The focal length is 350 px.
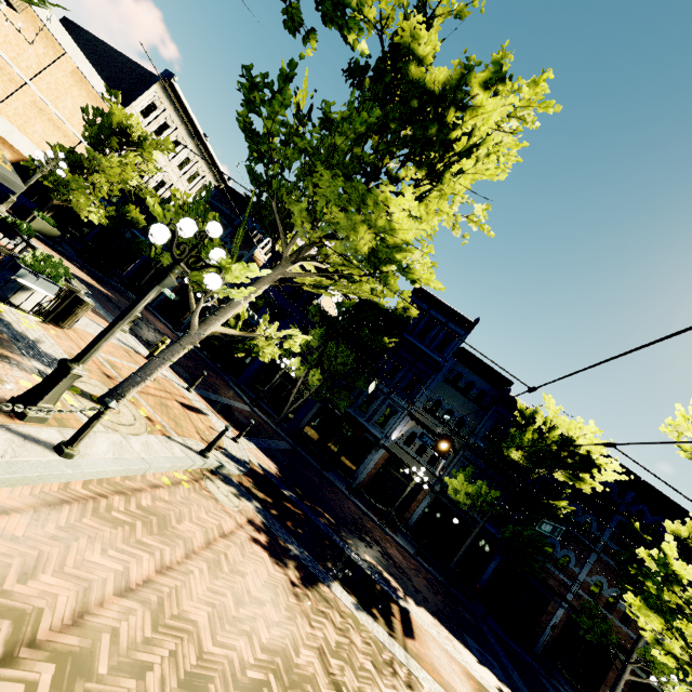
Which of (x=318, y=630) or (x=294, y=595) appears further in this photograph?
(x=294, y=595)

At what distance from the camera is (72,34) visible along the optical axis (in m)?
28.5

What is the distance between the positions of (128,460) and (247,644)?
3.17m

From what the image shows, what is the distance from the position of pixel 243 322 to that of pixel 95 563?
23.5 metres

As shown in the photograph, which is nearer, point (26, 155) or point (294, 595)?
point (294, 595)

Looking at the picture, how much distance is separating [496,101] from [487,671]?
1454cm

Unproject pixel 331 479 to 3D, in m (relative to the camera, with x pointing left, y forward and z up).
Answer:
(0.78, 18.56, -7.16)

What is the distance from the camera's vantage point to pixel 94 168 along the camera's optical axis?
1642cm

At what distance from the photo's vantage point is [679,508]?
20.9 meters

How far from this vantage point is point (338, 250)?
6637mm

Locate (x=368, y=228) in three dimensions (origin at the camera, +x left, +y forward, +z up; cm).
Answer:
(-39, 610, 207)

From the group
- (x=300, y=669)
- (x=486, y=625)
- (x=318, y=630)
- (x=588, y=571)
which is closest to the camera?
(x=300, y=669)

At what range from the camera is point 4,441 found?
3953mm

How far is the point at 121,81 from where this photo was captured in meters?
26.4

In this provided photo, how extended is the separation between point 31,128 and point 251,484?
25.6 m

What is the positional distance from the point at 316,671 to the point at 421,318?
22.7m

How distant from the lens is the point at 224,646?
13.0 feet

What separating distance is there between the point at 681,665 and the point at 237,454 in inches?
412

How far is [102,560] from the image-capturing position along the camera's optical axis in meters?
3.73

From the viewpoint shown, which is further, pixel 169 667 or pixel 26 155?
pixel 26 155

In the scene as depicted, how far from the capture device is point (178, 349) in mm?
6738

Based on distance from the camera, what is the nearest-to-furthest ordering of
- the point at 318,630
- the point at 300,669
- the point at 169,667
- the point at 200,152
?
1. the point at 169,667
2. the point at 300,669
3. the point at 318,630
4. the point at 200,152

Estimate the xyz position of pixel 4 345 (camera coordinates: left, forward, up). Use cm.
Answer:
(575, 584, 1)
